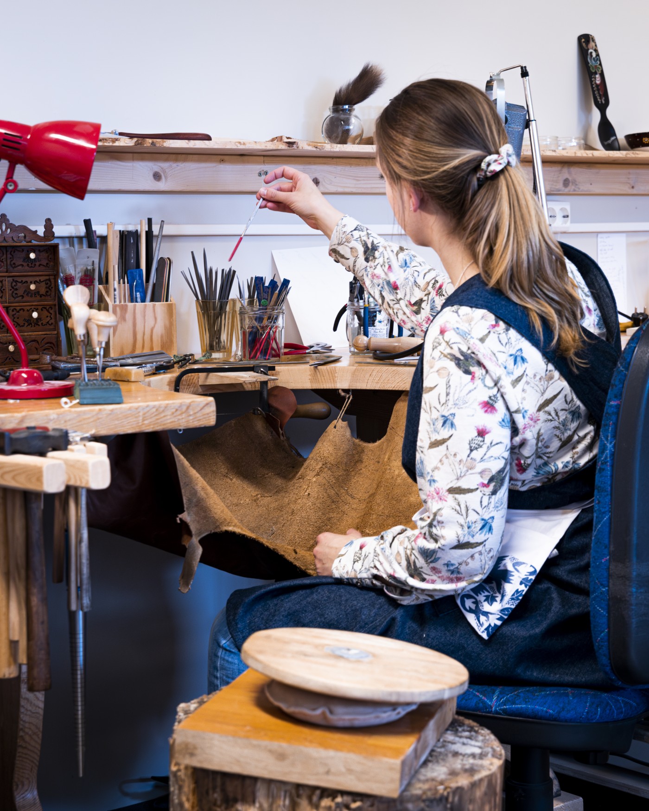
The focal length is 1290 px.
(1) How far away from the viewer does point (509, 559) sit (m)? A rough figure will do.
Solution: 2.0 m
(2) How far away from the viewer does point (424, 107) sit (m)? A rough figure will do.
Solution: 2.1 m
(3) How far away from the viewer does the round wooden block near (354, 665) sit (m)? A rough figure will do.
Solution: 1.7 m
(4) How far away from the viewer does point (3, 131) sit (m)? A rough figure will do.
Solution: 2.2 m
(5) How far away from the viewer does point (626, 376) sit (m)? A rough figure will do.
Solution: 1.8 m
(6) If you stretched a string from the round wooden block near (354, 665) straight to point (509, 559), how long would it be (m)? A rough figure will do.
Solution: 0.4 m
